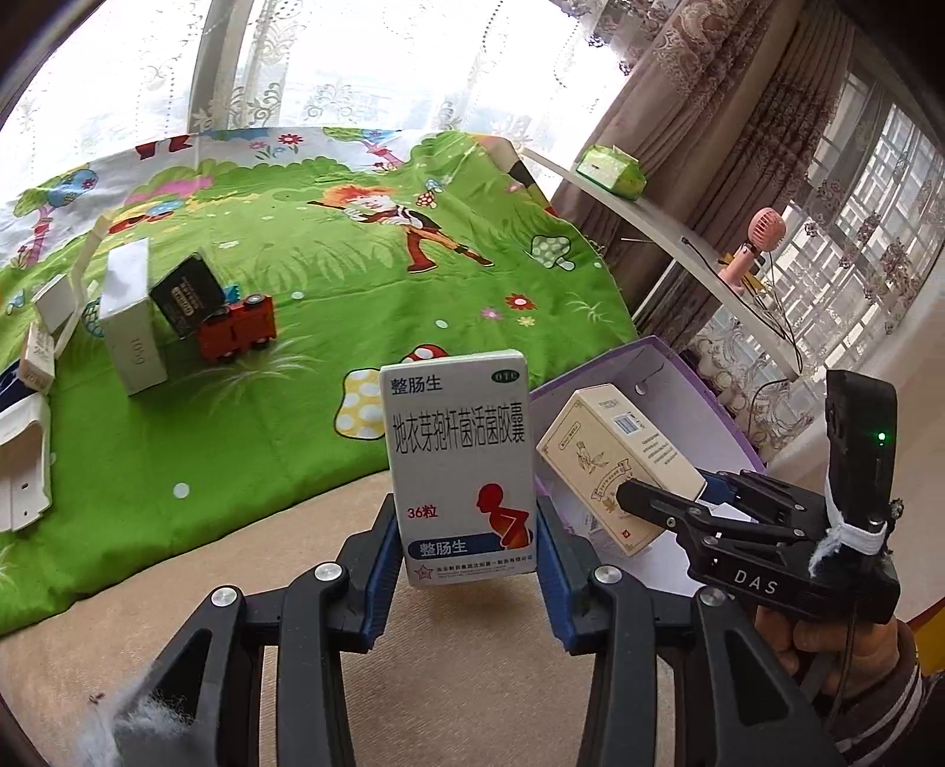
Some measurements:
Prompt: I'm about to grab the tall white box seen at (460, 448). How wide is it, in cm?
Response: 3.9cm

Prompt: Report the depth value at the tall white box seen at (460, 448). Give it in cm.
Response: 9.9cm

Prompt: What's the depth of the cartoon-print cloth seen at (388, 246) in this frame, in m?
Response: 0.347m

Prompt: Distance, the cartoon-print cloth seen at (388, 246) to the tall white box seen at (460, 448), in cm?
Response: 31.6cm

